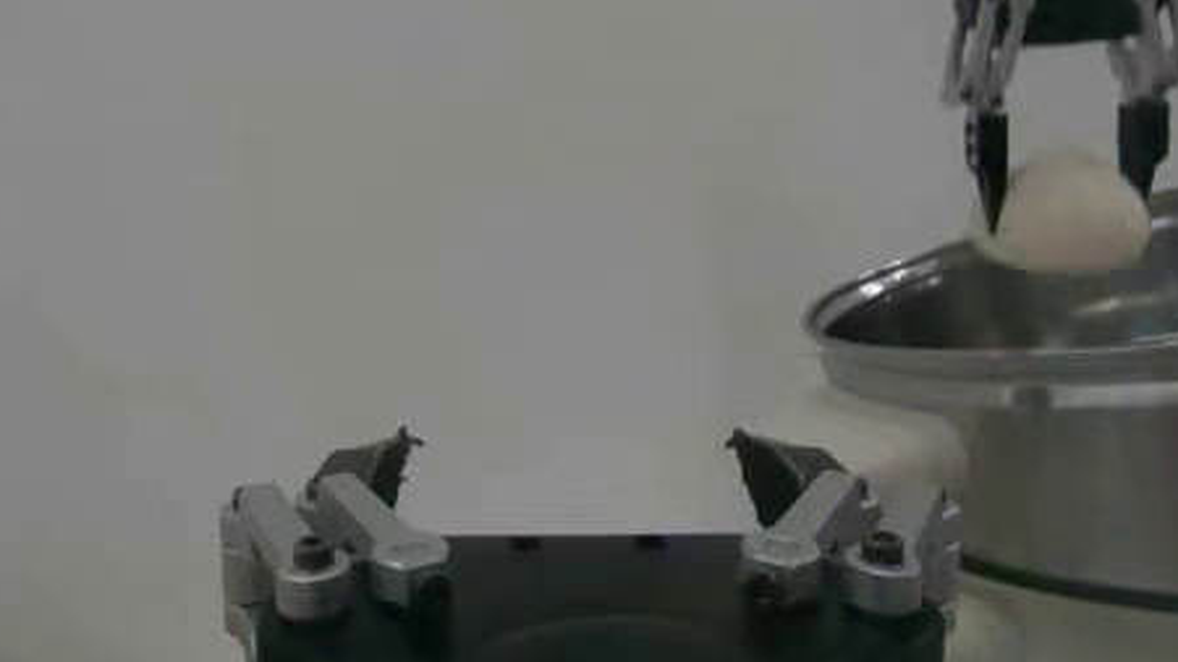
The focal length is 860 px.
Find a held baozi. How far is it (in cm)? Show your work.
Pixel: (1069, 213)
Edges: (1068, 145), (1068, 270)
Size in pixels = 270 - 145 = 125 px
Real size ≈ 5.8 cm
Distance = focal length × real size / size in pixels = 860 × 5.8 / 125 = 39.9 cm
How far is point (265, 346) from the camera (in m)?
0.643
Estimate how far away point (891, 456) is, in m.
0.272
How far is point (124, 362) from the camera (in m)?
0.635
